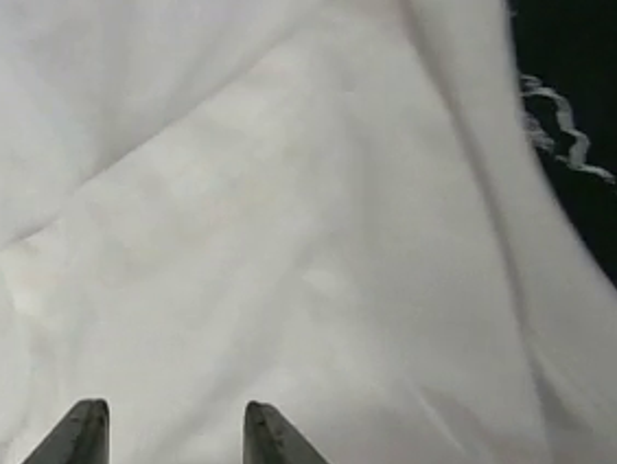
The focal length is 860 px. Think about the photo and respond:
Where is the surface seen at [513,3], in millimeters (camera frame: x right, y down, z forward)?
(50, -57, 231)

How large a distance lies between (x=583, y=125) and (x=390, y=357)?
0.081 m

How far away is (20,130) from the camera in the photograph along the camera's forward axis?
31.6cm

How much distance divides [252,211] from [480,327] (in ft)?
0.254

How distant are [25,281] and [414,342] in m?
0.158

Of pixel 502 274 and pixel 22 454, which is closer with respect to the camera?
pixel 502 274

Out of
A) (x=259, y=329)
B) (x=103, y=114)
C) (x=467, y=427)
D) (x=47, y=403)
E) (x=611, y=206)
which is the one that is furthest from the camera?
(x=47, y=403)

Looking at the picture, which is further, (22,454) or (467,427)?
(22,454)

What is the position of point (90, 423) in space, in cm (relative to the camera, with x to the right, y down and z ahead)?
(-3.4, 3.0, 12.8)

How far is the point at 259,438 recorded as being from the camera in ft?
0.421

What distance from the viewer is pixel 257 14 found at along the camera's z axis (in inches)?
10.45

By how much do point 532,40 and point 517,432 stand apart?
102 millimetres

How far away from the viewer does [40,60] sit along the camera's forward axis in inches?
12.16

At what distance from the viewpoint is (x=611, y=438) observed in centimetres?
22.5

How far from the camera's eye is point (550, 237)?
230 millimetres

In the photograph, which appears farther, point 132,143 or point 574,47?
point 132,143

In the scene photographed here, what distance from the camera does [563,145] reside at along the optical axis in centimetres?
22.7

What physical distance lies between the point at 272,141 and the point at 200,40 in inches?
1.65

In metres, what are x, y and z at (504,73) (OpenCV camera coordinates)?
(0.049, -0.040, 0.233)

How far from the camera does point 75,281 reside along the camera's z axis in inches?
12.18

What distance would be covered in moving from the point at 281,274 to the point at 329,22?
2.97 inches

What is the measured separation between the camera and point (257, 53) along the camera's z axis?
0.266 metres

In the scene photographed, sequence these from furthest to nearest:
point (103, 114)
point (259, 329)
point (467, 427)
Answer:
point (103, 114)
point (259, 329)
point (467, 427)
